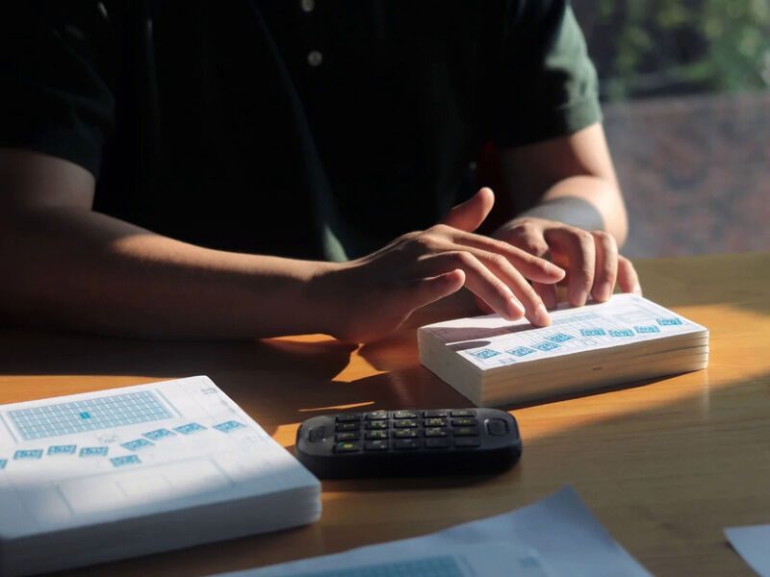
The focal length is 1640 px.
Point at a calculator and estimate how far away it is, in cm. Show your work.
Position in the image: (408, 442)
Edge pixels: (296, 446), (520, 440)
Span in pixels = sqrt((520 - 296)^2 + (446 - 440)^2) = 224 px
True span ≈ 14.0 cm
Distance from the camera = focal length * true span / span in pixels = 1640 * 14.0 / 224 = 102.5 cm
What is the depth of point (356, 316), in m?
1.244
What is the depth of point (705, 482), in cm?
100.4
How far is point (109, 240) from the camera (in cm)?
133.6
